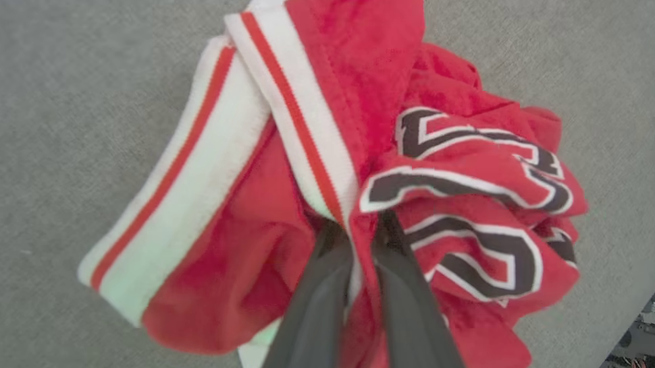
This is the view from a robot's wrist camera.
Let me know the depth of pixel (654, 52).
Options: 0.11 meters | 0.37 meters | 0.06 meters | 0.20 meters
0.20 meters
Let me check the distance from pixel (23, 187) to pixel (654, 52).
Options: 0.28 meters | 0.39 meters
0.39 meters
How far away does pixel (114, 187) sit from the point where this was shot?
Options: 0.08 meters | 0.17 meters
0.17 meters
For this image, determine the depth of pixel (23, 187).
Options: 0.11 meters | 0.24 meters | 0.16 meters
0.16 meters
